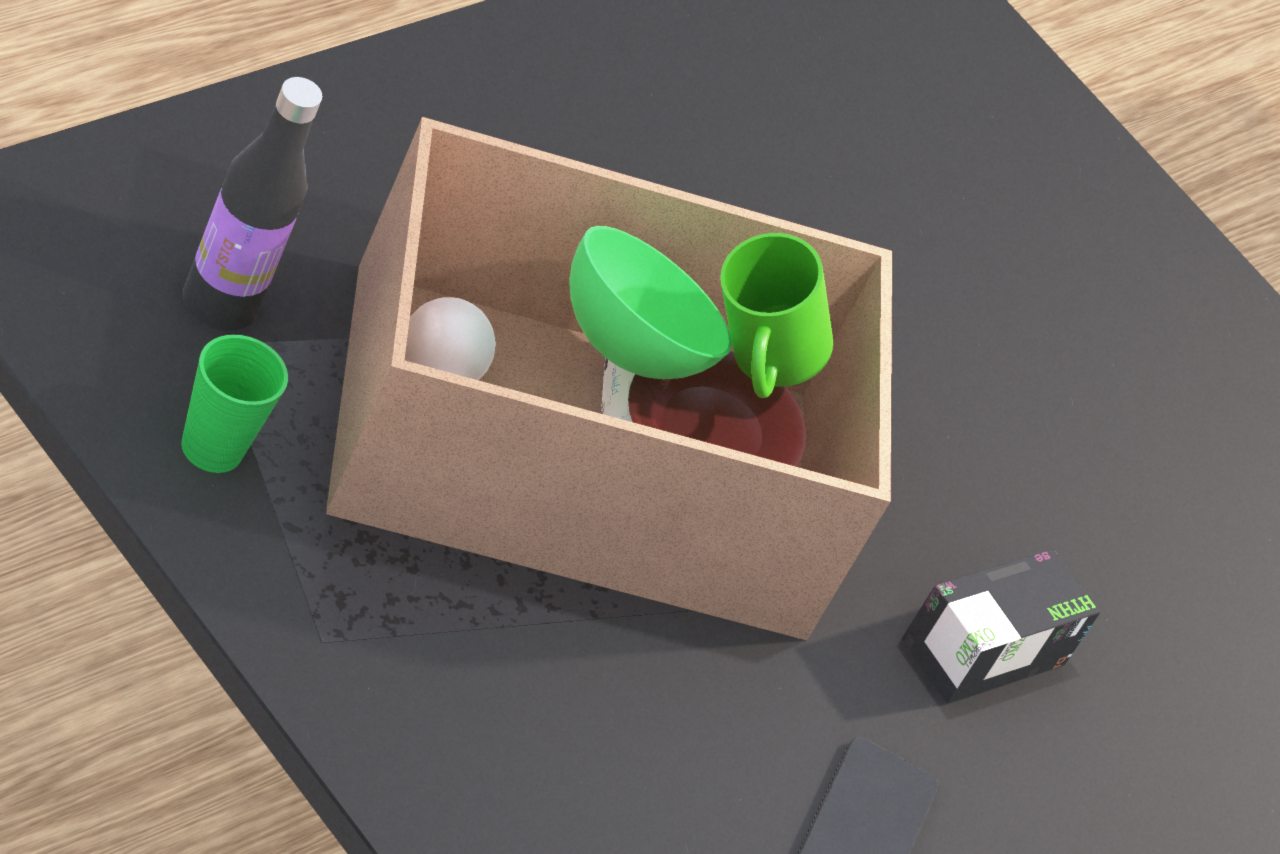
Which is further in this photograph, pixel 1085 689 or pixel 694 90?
pixel 694 90

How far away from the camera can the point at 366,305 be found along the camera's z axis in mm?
3054

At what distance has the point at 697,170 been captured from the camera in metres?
3.36

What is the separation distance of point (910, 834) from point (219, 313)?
65.0cm

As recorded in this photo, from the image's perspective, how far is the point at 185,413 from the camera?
2992 mm

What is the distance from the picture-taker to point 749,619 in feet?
9.97

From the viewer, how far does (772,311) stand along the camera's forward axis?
3.07 meters

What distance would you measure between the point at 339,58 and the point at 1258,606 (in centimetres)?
86.9

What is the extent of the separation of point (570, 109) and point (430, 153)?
32.6 cm

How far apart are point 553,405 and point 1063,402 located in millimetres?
602

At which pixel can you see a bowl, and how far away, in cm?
(643, 308), 308.5 cm

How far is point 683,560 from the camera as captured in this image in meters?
2.99

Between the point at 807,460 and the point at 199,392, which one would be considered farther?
the point at 807,460

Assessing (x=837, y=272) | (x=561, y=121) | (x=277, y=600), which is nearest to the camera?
(x=277, y=600)

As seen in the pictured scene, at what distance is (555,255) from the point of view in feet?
10.24

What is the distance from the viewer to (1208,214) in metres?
5.01

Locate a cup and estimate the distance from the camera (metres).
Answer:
(231, 400), 2.892 metres

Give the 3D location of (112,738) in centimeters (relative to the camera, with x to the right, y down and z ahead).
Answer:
(-51.5, 30.4, 393.1)

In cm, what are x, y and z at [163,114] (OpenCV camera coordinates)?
(-37.7, -24.7, 318.7)
